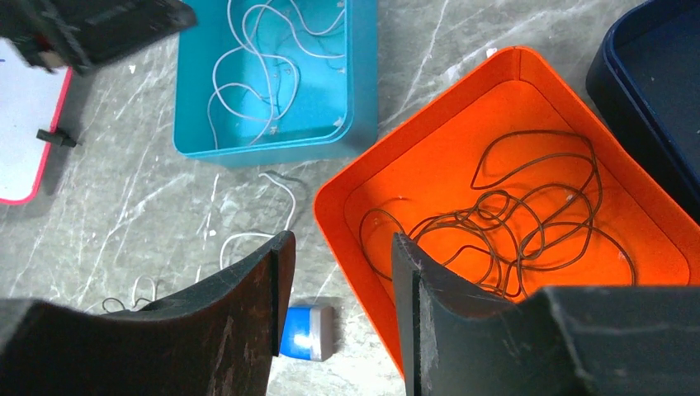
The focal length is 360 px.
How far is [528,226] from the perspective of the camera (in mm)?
257

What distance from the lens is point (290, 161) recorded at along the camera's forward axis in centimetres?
34.2

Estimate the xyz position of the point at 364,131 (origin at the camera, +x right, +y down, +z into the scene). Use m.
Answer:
(0.006, -0.052, 0.290)

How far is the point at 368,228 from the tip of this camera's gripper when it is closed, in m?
0.158

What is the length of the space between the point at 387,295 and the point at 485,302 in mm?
229

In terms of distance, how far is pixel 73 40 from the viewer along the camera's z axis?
7.67 inches

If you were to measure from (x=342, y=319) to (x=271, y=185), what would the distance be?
14.5 cm

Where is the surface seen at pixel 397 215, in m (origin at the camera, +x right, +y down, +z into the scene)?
(0.034, 0.016, 0.297)

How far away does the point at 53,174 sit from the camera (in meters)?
0.512

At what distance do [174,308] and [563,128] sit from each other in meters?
0.270

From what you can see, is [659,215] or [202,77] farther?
[202,77]

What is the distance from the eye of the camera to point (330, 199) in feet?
0.937

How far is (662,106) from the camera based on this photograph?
0.765ft

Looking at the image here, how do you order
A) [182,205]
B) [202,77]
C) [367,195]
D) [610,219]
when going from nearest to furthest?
[610,219] → [367,195] → [202,77] → [182,205]

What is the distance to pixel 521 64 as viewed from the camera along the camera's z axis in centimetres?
24.2

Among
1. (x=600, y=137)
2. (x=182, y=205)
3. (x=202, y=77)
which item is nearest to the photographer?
(x=600, y=137)

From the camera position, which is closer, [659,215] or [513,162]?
[659,215]

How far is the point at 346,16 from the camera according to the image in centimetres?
27.2

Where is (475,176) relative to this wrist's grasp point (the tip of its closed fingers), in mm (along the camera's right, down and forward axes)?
(94, -33, 117)

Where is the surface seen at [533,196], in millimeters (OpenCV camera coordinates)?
(128, 0, 258)

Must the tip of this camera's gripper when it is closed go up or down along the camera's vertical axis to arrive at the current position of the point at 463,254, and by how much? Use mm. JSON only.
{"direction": "down", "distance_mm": 26}

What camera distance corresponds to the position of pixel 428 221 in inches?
11.28

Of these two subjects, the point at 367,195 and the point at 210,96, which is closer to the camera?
the point at 367,195

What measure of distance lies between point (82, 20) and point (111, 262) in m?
0.339

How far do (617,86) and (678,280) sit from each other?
0.420ft

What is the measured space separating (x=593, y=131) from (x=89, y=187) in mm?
565

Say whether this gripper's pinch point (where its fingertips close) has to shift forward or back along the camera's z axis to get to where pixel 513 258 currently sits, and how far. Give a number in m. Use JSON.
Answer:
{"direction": "forward", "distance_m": 0.109}
